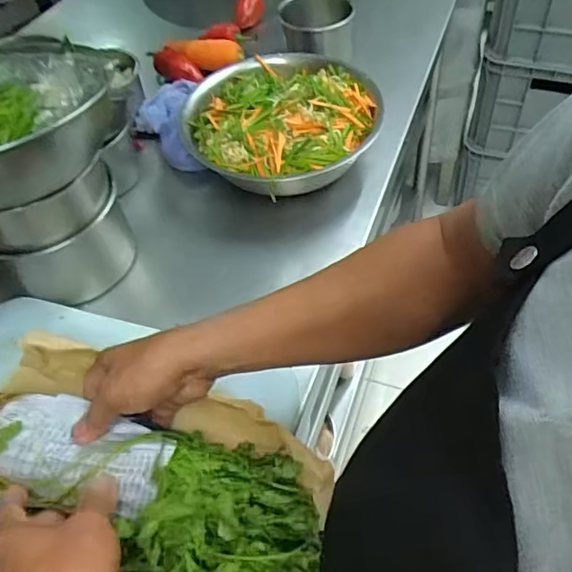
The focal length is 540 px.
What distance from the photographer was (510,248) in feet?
0.844

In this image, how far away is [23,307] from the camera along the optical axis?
1.938 ft

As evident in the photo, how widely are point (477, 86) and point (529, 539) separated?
1365 mm

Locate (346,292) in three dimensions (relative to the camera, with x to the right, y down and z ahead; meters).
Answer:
(0.045, 0.004, 0.394)

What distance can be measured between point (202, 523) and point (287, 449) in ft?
0.281

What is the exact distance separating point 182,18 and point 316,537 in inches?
39.90

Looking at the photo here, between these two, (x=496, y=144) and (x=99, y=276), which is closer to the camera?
(x=99, y=276)

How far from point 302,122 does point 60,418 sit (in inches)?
16.01

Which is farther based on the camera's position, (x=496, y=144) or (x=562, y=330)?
(x=496, y=144)

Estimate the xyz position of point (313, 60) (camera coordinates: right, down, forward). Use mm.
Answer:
(38, -310, 724)

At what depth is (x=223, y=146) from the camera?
0.650 m

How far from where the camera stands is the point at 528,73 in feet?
3.940

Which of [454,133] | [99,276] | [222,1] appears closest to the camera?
[99,276]

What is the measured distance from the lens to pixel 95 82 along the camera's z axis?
48.1 centimetres

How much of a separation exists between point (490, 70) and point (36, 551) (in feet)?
4.205

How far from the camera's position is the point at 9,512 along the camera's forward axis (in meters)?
0.375

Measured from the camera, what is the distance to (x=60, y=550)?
0.326 meters

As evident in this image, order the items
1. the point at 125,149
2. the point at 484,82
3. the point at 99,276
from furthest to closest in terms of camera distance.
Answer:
the point at 484,82 > the point at 125,149 > the point at 99,276

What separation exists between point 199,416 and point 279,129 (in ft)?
1.131

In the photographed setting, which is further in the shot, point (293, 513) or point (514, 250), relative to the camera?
point (293, 513)

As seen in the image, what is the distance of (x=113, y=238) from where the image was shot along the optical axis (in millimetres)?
634

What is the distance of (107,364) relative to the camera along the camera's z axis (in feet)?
1.407

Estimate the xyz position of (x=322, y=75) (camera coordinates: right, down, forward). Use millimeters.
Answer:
(49, -281, 705)
